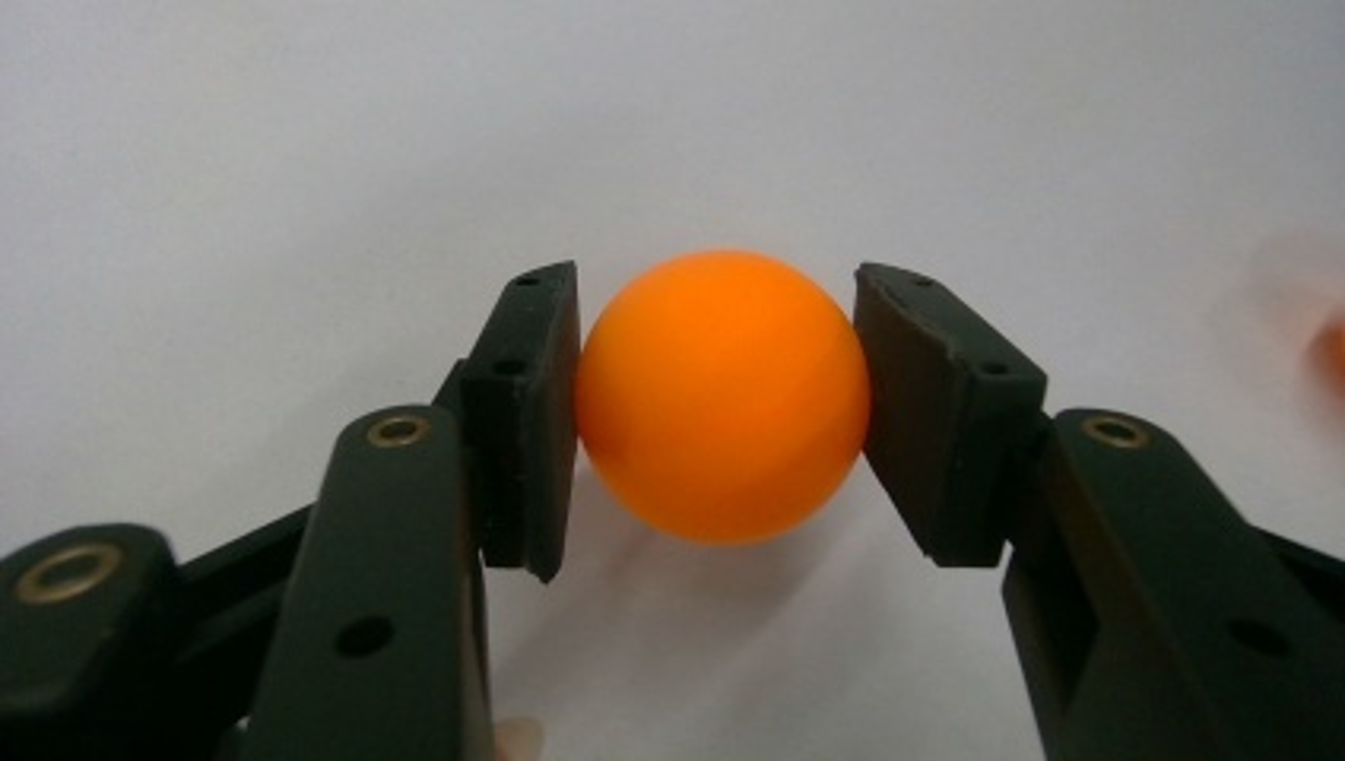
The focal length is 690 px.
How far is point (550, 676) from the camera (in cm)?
10.6
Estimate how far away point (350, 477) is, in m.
0.069
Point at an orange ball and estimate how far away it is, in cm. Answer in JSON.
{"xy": [721, 394], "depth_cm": 8.3}
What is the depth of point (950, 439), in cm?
8.2
